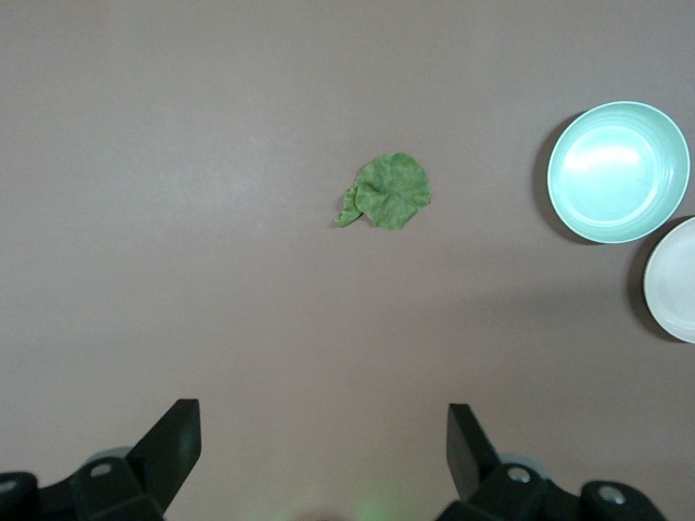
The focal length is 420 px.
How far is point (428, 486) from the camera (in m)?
0.698
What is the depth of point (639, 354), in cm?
65.6
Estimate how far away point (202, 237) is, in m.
0.650
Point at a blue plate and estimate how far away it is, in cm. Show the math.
Location: (619, 168)
Endpoints: (618, 102), (618, 242)
Span in the image = 242 - 102 = 140 px
Real span: about 19.7 cm
Depth = focal length * real span / span in the image = 420 * 19.7 / 140 = 59.1 cm
